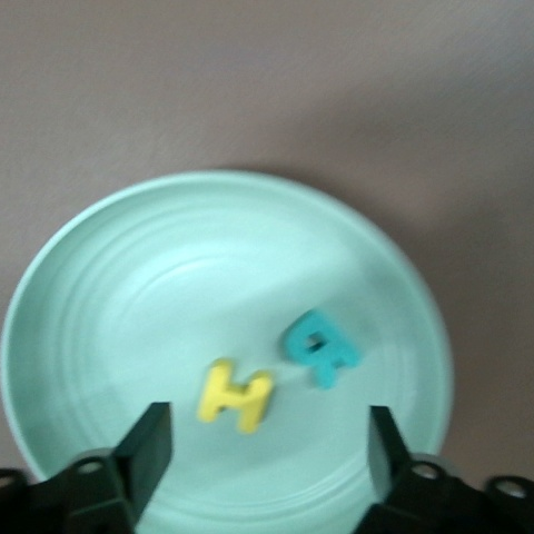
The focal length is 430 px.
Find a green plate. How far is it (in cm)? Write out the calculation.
Location: (190, 269)
Endpoints: (1, 352), (447, 352)
Size in the image = 447 − 1 = 446 px
Real size ≈ 19.4 cm
Depth = focal length × real size ÷ size in the image = 430 × 19.4 ÷ 446 = 18.7 cm
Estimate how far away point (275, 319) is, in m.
0.20
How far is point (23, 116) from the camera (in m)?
0.19
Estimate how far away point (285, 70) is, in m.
0.18
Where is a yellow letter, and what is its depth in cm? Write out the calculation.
Location: (220, 394)
Endpoints: (205, 387), (264, 406)
Size in the image = √((264 − 205)² + (406 − 387)²) = 62 px
Real size ≈ 3.0 cm
Depth = focal length × real size ÷ size in the image = 430 × 3.0 ÷ 62 = 20.8 cm
